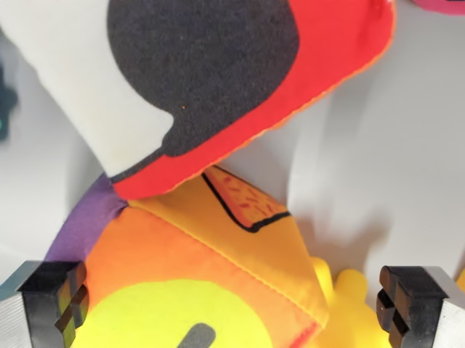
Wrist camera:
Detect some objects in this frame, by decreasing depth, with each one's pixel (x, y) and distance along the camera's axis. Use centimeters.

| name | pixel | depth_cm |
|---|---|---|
| dark teal toy | [8, 98] | 16.3 |
| yellow rubber toy | [352, 323] | 14.7 |
| orange plush fabric cube | [216, 258] | 10.6 |

